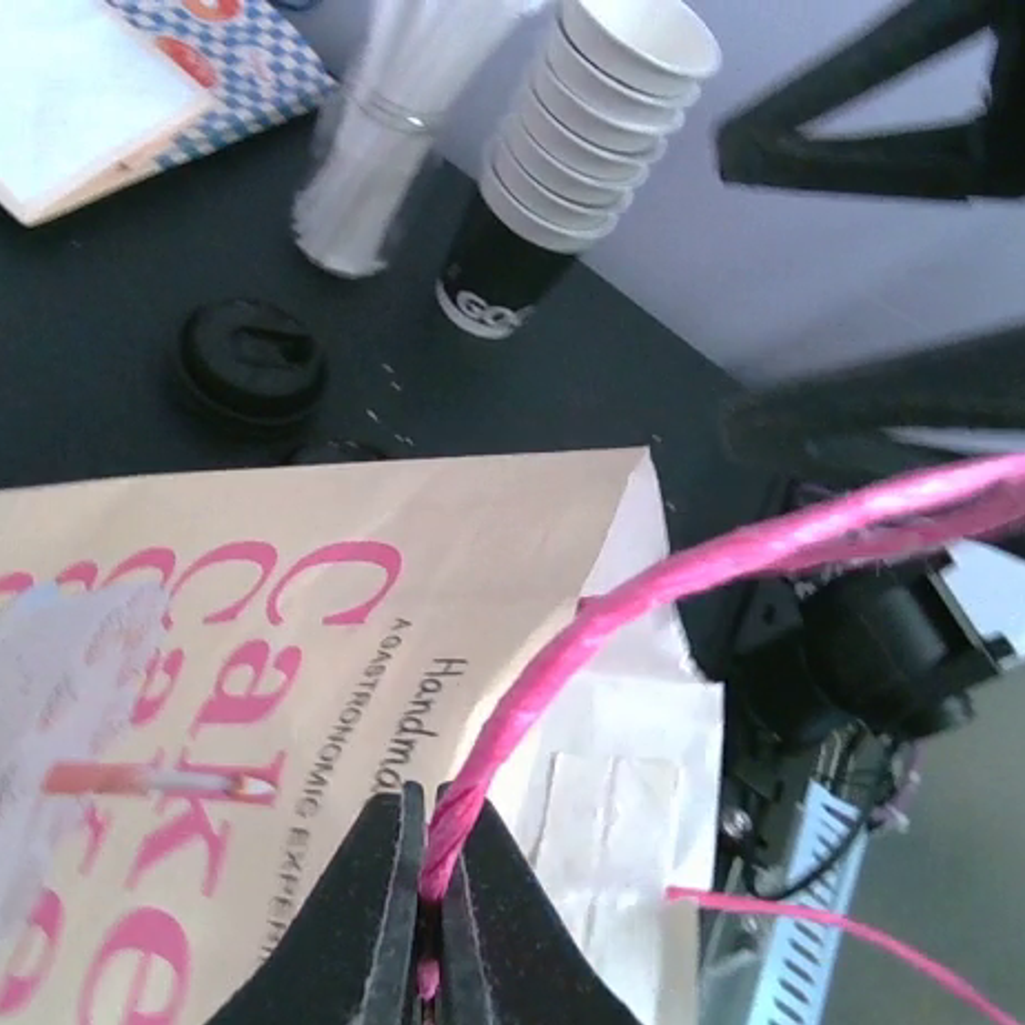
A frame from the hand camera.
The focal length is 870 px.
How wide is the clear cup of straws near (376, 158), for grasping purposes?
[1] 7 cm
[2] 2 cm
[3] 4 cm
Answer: [1]
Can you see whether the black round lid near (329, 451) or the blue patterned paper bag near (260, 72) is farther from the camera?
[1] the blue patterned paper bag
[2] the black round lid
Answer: [1]
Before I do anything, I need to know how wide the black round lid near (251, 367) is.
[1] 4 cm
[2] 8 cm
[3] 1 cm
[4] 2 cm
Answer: [2]
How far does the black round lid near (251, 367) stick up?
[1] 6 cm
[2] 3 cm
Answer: [2]
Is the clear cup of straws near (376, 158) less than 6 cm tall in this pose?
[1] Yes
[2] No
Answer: [2]
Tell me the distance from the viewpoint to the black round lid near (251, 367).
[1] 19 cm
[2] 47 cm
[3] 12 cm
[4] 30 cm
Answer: [2]
